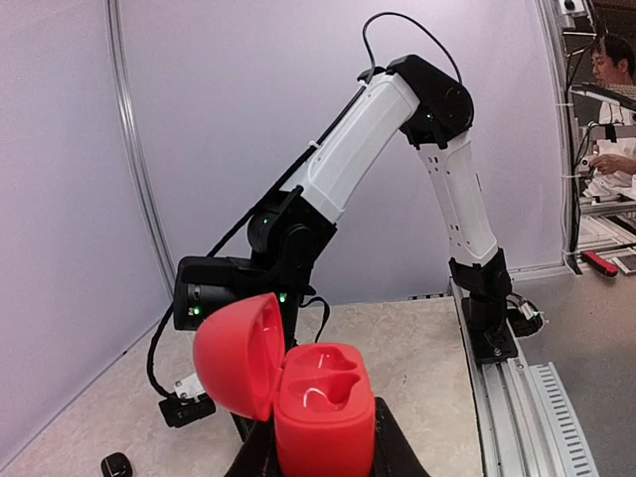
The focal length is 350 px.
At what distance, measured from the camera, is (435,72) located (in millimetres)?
354

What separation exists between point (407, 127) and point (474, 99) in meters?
0.32

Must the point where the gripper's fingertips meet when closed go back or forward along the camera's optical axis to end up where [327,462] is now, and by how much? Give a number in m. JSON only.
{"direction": "back", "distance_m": 0.034}

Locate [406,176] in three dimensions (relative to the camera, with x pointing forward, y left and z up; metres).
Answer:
(0.715, -0.184, 0.132)

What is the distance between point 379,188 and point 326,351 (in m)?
0.67

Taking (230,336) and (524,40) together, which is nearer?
(230,336)

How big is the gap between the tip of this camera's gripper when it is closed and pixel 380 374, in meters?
0.46

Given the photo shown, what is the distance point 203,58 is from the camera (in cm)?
72.4

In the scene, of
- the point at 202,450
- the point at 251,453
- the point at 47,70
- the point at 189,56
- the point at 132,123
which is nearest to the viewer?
the point at 251,453

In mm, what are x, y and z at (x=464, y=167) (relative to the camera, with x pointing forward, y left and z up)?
(419, -187, 92)

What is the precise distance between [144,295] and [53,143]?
17.74 inches

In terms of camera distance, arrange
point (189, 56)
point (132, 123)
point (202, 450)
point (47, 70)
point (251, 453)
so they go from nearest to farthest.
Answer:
point (251, 453)
point (202, 450)
point (47, 70)
point (189, 56)
point (132, 123)

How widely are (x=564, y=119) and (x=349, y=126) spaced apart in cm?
54.5

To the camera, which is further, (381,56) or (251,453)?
(381,56)

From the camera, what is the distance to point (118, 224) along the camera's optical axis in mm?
777

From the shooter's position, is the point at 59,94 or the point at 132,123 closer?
the point at 59,94

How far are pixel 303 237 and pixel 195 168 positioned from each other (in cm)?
59.1

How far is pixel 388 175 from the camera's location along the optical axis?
2.374 ft

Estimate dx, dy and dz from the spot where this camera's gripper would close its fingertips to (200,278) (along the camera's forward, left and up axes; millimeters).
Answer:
(210, 109, 15)

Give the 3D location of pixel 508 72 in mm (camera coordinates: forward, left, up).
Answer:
(592, -388, 343)

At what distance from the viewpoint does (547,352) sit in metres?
0.44

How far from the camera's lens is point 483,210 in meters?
0.45

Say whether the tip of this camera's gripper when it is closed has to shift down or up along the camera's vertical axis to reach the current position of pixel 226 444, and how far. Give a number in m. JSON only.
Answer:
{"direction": "down", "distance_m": 0.231}

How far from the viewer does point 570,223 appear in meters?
0.64

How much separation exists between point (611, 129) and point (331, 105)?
63.1cm

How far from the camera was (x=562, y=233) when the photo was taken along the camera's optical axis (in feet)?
2.17

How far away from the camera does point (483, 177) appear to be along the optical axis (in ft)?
2.22
